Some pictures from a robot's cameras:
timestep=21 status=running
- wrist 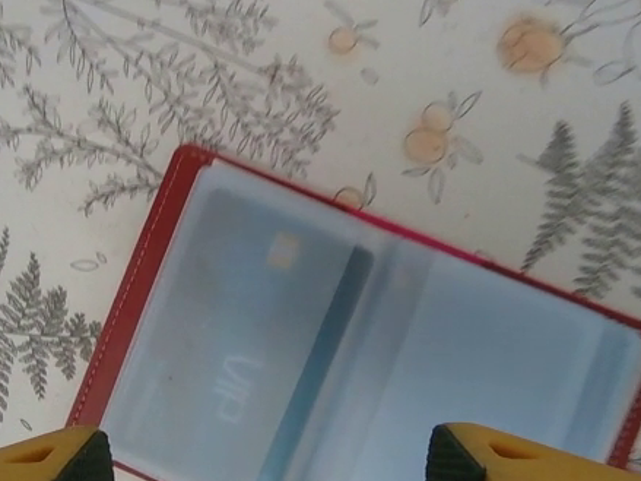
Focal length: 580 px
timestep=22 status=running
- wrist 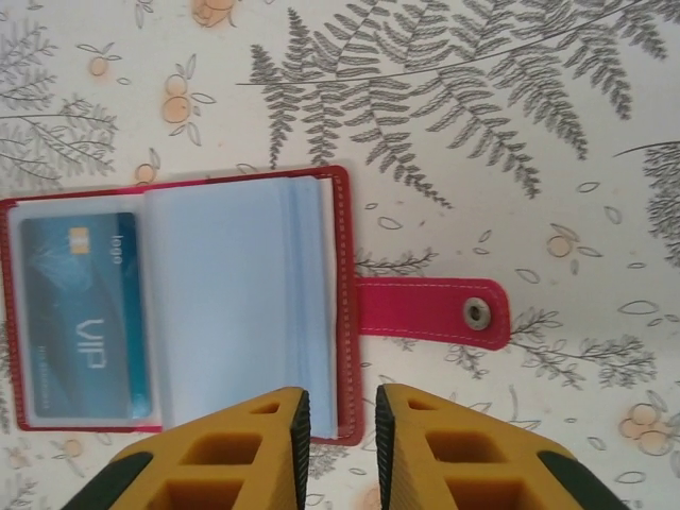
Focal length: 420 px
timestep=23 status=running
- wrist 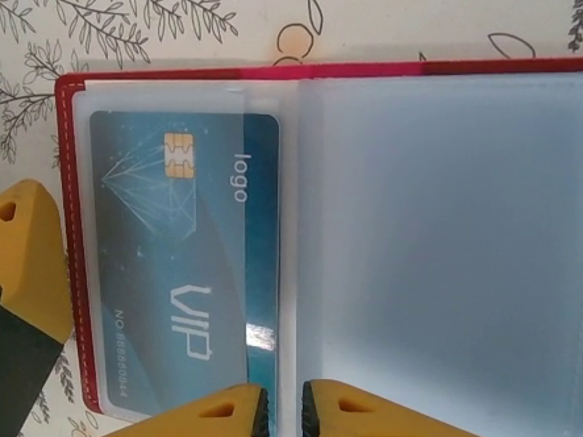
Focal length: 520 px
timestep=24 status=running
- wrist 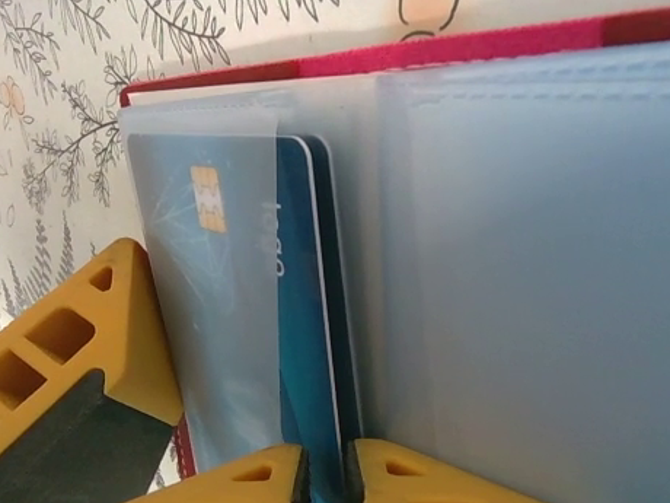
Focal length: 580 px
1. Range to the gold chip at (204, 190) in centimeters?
9.8 centimetres
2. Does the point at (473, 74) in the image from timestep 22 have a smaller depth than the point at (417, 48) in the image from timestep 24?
no
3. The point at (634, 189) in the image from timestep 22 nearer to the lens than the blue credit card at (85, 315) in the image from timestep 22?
yes
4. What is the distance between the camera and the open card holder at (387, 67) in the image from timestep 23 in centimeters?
11.0 centimetres
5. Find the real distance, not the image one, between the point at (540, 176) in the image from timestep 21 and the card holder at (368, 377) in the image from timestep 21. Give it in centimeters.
8.1 centimetres
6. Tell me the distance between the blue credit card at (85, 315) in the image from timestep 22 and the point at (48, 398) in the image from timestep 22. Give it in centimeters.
4.3 centimetres
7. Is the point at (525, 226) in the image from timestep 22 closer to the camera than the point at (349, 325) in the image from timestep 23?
no
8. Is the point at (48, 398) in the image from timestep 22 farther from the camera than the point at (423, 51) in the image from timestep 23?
yes
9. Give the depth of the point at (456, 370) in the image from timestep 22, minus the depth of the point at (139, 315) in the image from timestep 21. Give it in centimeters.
-2.5 centimetres
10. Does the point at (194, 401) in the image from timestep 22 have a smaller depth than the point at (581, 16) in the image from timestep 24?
no
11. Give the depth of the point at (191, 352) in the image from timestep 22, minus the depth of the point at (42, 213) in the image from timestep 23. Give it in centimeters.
3.5 centimetres
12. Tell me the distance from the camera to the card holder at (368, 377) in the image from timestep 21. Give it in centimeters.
17.3 centimetres
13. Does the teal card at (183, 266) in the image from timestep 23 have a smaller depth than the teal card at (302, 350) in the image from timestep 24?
no
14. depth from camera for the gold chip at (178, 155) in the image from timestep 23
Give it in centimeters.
12.8 centimetres
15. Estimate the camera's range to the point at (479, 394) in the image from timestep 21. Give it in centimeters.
17.2 centimetres
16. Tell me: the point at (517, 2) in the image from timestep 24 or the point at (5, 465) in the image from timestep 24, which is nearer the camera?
the point at (517, 2) in the image from timestep 24
